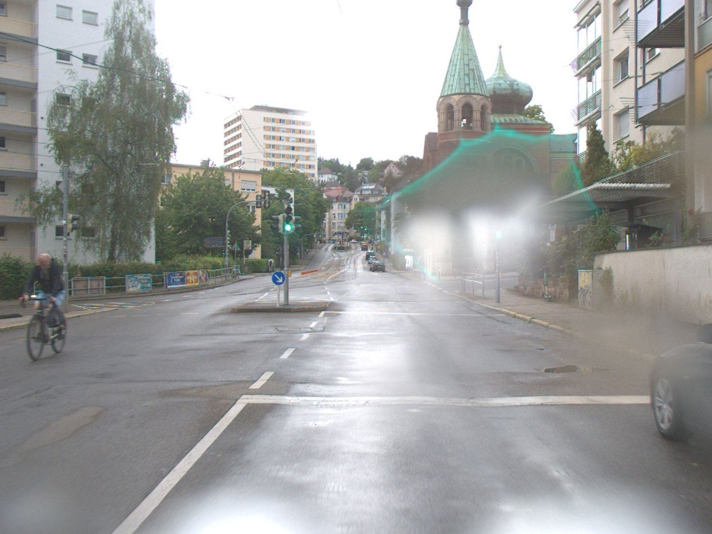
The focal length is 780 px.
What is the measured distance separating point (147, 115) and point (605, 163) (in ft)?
91.1

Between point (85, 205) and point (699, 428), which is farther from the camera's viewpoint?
point (85, 205)

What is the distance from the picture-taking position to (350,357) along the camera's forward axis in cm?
1231

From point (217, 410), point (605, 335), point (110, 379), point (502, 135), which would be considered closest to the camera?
point (217, 410)

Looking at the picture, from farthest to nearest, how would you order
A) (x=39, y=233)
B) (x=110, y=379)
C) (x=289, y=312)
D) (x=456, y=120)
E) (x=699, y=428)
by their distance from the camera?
1. (x=456, y=120)
2. (x=39, y=233)
3. (x=289, y=312)
4. (x=110, y=379)
5. (x=699, y=428)

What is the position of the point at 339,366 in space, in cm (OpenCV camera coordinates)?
(-23, 134, 1100)

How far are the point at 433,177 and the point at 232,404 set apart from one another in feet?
223

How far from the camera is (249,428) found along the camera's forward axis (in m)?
6.97

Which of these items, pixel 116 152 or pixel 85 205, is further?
pixel 116 152

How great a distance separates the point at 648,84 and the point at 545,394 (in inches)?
892

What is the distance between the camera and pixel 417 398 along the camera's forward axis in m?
8.52

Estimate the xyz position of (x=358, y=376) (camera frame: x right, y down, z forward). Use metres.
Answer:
(0.04, 1.39, 10.45)

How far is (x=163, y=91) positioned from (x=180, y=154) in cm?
367

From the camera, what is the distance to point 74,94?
173ft

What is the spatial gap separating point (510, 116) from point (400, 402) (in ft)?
235

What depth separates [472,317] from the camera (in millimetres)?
21642

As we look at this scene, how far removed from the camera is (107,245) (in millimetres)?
45808

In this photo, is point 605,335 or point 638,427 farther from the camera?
point 605,335

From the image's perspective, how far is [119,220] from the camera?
47114 millimetres

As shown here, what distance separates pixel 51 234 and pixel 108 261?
8.89m

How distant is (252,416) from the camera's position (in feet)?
24.4

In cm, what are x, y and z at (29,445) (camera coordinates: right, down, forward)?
(-258, 135, 633)

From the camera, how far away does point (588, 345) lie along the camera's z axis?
556 inches
